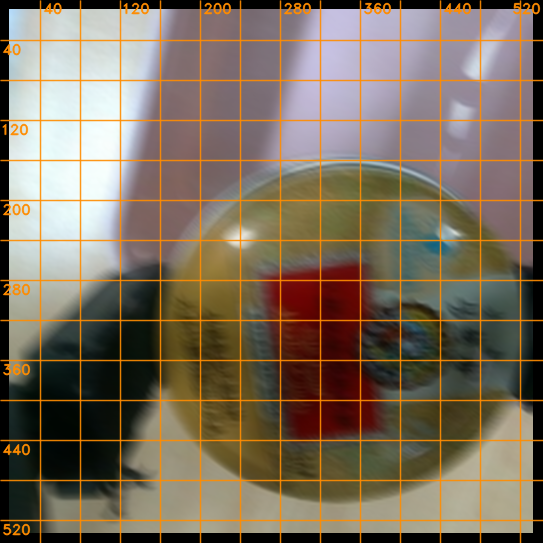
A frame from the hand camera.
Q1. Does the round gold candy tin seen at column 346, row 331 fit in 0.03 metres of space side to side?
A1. no

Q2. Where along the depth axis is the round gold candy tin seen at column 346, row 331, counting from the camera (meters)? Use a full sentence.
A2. The z-distance from the camera to the round gold candy tin seen at column 346, row 331 is 0.084 metres.

